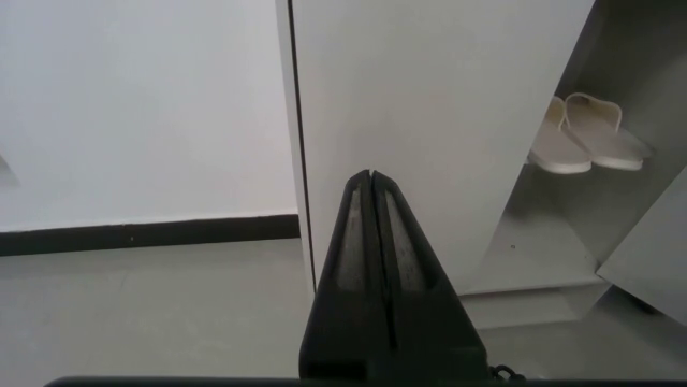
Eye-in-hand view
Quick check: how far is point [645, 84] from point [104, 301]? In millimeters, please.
1100 millimeters
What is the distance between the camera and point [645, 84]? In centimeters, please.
54.1 centimeters
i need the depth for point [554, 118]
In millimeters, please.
556 millimeters
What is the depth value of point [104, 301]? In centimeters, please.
76.9 centimeters
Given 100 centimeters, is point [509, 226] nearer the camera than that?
yes
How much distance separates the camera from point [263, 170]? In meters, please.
0.764 meters
